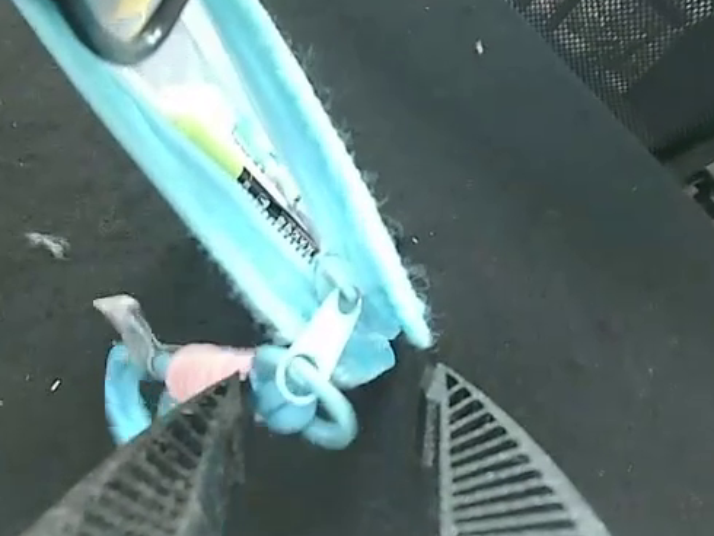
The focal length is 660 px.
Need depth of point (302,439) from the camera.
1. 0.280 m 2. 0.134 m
1

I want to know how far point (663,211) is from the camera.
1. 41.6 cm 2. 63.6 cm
1

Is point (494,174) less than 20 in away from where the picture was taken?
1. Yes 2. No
1

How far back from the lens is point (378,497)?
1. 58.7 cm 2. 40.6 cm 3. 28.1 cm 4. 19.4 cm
3

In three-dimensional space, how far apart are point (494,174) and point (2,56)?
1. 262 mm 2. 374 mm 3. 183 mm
1

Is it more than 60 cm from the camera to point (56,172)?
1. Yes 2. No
2

